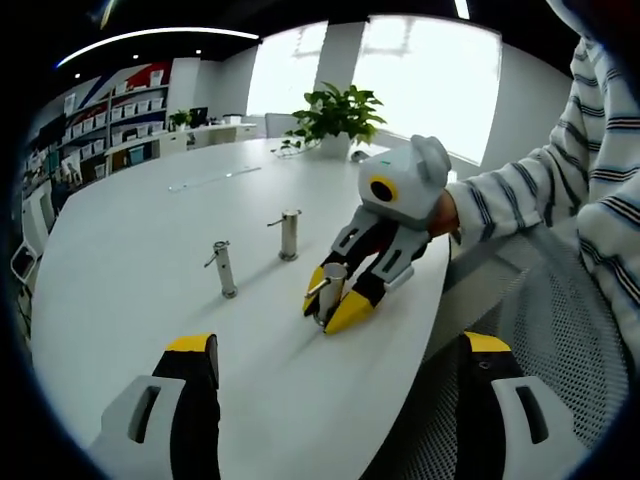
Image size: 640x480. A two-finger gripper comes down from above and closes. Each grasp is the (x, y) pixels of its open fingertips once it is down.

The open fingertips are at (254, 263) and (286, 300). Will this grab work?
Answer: No

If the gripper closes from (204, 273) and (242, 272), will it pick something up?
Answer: Yes

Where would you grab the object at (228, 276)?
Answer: [[201, 270], [249, 274]]

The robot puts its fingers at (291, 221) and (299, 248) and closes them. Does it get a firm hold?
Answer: Yes

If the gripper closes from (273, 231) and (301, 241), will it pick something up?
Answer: Yes

